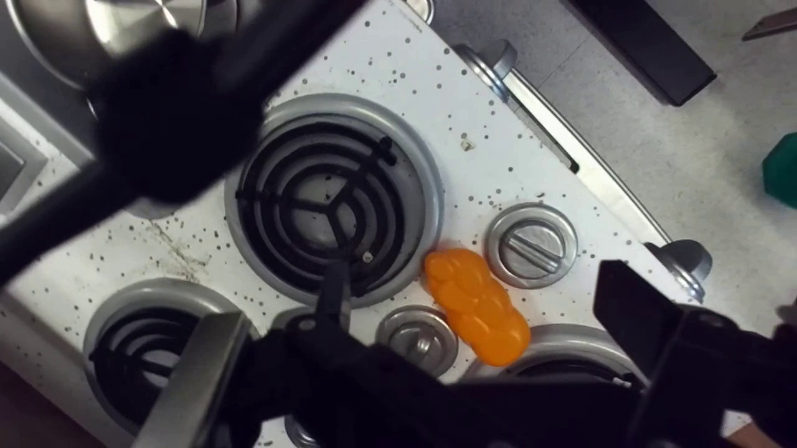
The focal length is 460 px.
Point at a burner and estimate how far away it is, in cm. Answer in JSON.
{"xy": [333, 195], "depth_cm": 28.1}
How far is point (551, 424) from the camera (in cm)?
8.3
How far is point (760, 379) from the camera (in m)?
0.11
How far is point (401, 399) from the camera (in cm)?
8.1
